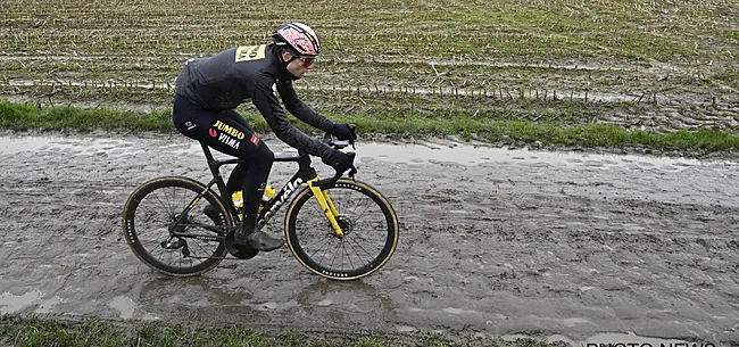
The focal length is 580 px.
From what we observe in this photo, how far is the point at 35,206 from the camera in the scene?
22.5ft

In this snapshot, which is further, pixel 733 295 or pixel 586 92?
pixel 586 92

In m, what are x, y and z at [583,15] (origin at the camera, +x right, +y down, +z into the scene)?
(7.76, -5.72, 20.92)

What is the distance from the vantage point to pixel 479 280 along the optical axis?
539 cm

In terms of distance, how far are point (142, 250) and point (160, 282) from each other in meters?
0.37

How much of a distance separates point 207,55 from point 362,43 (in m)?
4.30

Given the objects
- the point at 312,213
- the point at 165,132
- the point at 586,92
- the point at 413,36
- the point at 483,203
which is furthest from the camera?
the point at 413,36

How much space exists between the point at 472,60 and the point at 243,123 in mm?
10325

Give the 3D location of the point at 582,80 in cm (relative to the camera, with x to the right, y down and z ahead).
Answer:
(464, -203, 1259)

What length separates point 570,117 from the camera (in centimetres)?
1012

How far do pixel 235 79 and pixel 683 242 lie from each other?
188 inches

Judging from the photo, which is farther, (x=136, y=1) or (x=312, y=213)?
(x=136, y=1)

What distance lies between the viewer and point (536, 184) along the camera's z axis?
24.5ft

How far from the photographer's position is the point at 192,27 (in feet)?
64.6

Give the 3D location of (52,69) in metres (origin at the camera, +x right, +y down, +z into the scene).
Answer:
(-7.63, -2.49, 13.93)

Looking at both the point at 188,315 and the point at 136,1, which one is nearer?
the point at 188,315

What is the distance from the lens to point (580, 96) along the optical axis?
1144 centimetres

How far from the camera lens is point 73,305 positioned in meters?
5.06

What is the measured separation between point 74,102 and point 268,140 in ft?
15.5

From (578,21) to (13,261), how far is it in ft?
61.7

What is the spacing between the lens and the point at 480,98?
1121 cm

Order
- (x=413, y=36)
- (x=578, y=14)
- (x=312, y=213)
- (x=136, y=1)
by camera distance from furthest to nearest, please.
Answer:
(x=136, y=1) > (x=578, y=14) > (x=413, y=36) > (x=312, y=213)

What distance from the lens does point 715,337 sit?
4.60m
